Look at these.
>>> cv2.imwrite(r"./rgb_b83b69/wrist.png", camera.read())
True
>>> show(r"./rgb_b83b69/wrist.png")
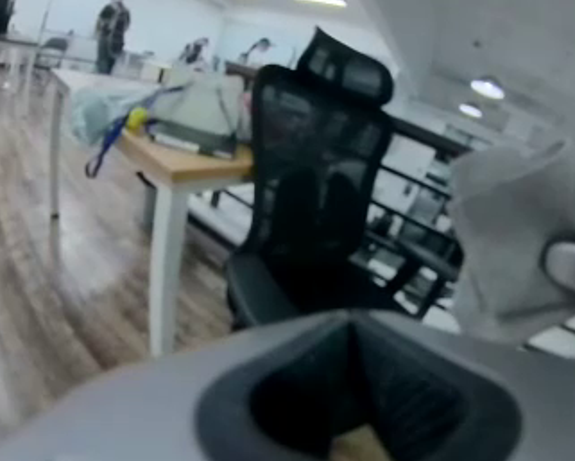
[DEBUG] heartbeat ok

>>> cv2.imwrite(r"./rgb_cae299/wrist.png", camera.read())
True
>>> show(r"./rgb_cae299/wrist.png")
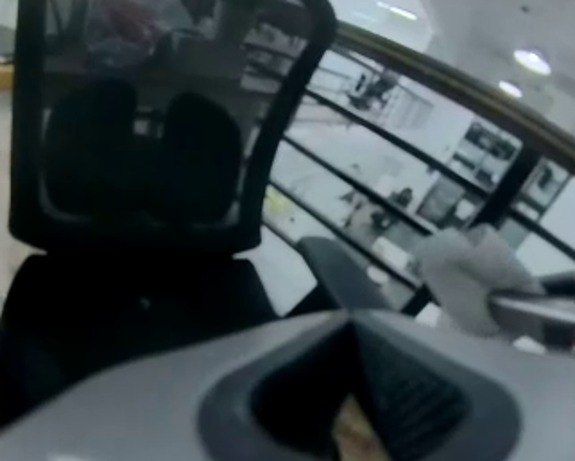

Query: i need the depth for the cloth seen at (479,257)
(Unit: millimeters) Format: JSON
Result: {"answer_mm": 176}
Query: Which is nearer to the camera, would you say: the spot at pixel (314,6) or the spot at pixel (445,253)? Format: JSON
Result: {"answer": "spot at pixel (445,253)"}
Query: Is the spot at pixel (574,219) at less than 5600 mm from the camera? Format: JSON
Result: {"answer": true}
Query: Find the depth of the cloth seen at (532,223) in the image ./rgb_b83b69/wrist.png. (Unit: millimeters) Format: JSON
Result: {"answer_mm": 113}
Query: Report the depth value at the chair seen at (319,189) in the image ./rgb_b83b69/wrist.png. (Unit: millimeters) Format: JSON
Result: {"answer_mm": 774}
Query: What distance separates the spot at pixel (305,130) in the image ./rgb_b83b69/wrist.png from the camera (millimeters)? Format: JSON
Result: {"answer_mm": 687}
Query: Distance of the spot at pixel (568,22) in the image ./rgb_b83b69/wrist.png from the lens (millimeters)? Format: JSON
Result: {"answer_mm": 1569}
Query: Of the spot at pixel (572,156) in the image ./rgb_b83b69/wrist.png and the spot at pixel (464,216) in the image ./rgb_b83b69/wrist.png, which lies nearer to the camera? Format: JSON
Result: {"answer": "spot at pixel (572,156) in the image ./rgb_b83b69/wrist.png"}
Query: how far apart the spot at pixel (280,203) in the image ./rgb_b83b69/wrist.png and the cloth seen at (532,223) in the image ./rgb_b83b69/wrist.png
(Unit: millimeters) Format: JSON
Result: {"answer_mm": 629}
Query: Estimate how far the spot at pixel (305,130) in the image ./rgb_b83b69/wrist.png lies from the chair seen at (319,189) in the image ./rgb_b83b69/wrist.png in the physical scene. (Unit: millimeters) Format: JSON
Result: {"answer_mm": 180}
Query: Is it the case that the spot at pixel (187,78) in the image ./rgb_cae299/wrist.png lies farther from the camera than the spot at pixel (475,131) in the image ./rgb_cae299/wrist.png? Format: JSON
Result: {"answer": false}
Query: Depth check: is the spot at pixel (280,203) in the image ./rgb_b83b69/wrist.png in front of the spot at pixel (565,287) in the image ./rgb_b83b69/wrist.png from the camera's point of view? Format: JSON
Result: {"answer": false}
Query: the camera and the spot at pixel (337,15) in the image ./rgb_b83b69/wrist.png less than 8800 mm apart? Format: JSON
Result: {"answer": true}
